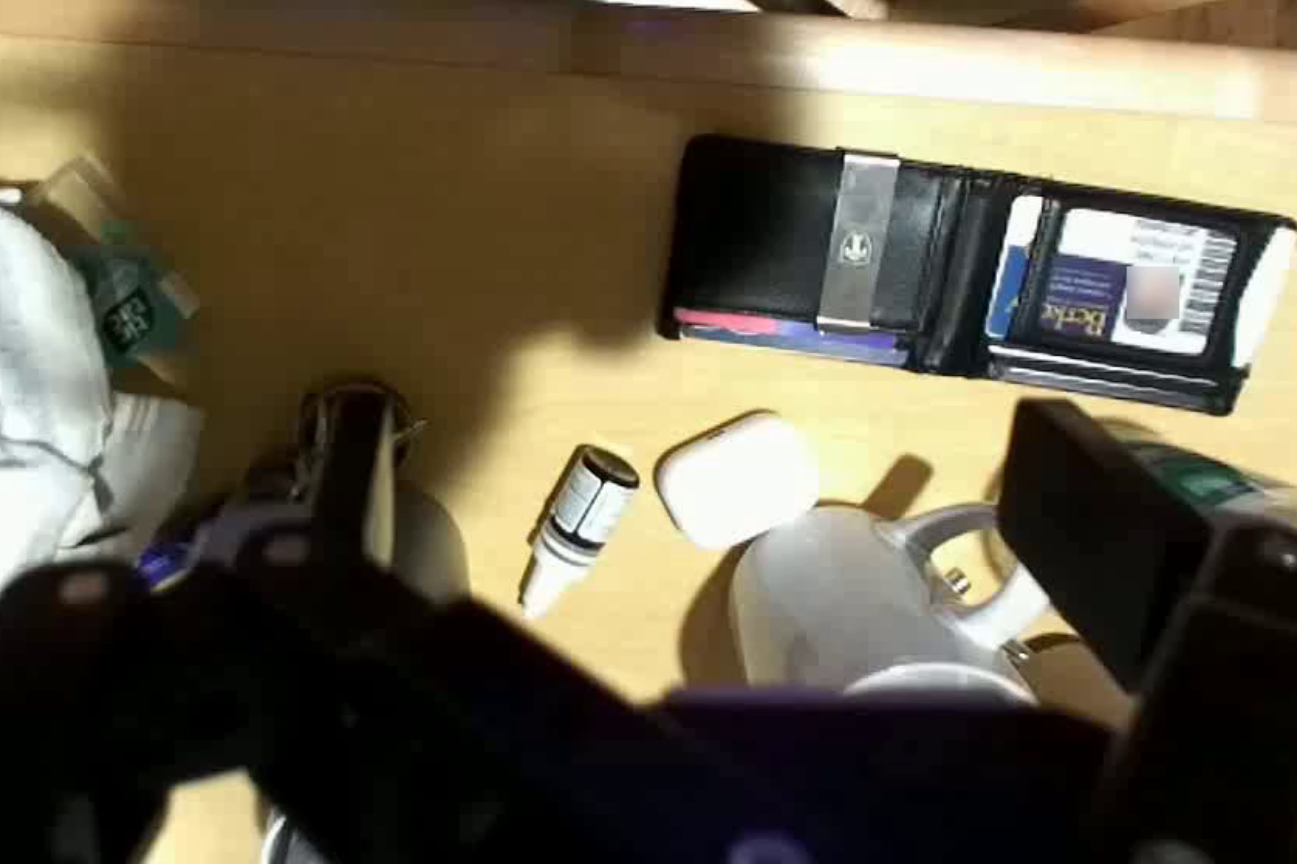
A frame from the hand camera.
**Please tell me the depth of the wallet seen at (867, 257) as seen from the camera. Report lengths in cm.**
43.1

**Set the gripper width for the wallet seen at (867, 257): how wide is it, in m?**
0.079

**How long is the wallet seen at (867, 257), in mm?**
228

